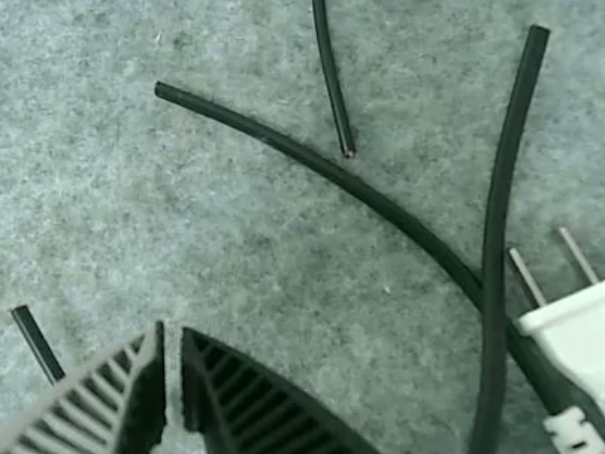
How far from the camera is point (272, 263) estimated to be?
0.527 feet

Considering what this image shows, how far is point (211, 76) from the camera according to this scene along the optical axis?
0.170m

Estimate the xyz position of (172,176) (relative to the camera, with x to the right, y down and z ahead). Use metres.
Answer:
(-0.032, -0.012, 0.166)

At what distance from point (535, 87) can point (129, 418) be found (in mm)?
120

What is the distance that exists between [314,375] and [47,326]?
0.066 meters

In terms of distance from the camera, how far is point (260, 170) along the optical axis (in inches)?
6.49

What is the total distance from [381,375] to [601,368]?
4.3 centimetres

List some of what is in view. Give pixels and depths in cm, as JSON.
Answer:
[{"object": "white two-prong plug", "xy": [587, 333], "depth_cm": 14.4}]

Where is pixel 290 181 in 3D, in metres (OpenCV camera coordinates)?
(-0.003, -0.011, 0.164)

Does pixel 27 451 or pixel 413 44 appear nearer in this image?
pixel 27 451

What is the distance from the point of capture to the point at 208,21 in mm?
172

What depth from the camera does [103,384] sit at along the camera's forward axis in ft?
0.340

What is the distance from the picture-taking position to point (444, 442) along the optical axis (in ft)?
0.500

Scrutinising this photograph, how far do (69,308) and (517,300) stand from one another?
0.342 feet

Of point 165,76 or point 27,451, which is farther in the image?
point 165,76

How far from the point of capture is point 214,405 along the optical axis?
104mm

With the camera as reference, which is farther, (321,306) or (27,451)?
(321,306)

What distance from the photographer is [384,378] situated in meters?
0.155
